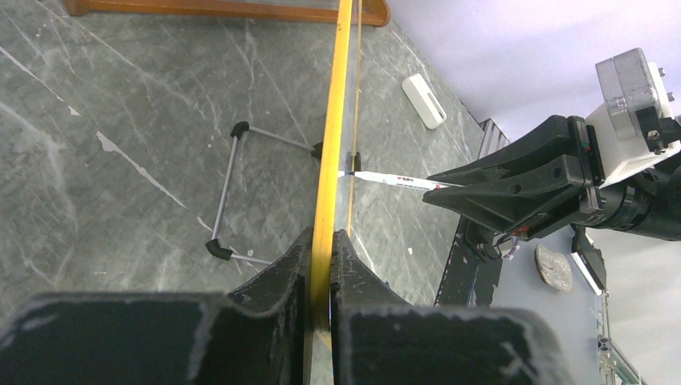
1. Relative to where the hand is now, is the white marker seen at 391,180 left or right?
right
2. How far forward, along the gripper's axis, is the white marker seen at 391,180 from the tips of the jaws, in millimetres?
126
